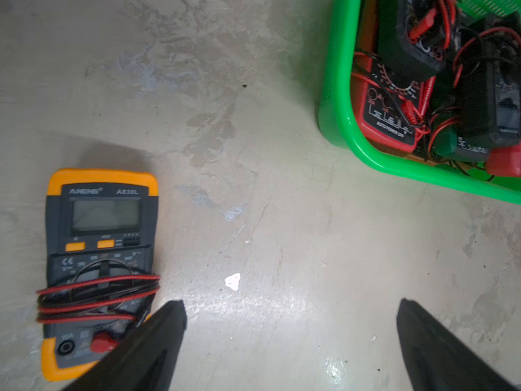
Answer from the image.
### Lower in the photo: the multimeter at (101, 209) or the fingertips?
the fingertips

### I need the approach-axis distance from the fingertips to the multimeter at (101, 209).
8.2 cm

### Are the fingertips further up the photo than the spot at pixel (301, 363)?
yes

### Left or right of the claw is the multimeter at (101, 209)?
left

